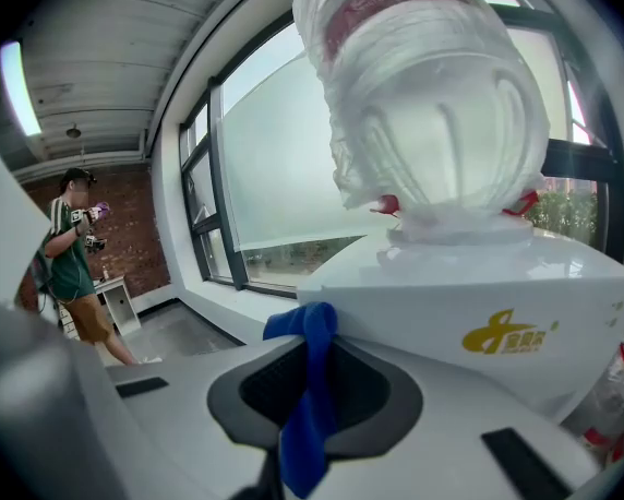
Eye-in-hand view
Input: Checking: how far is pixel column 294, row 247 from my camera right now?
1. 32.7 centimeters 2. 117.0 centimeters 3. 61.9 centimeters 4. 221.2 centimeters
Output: 2.
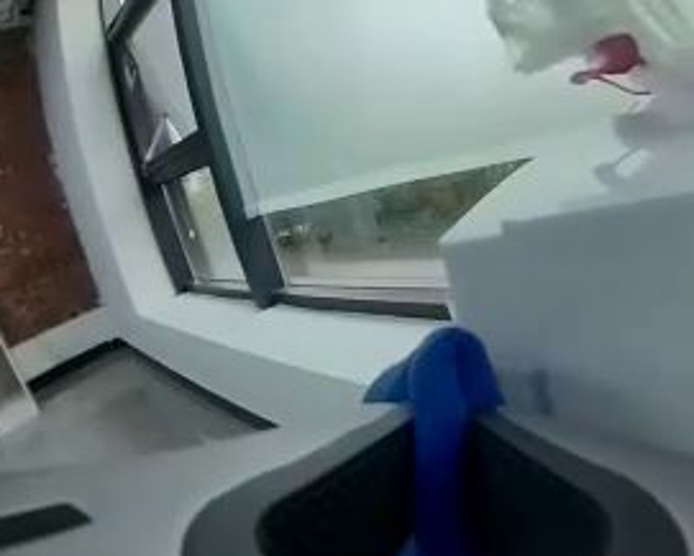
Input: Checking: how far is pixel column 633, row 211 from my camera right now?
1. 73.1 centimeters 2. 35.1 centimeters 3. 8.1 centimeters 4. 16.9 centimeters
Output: 3.
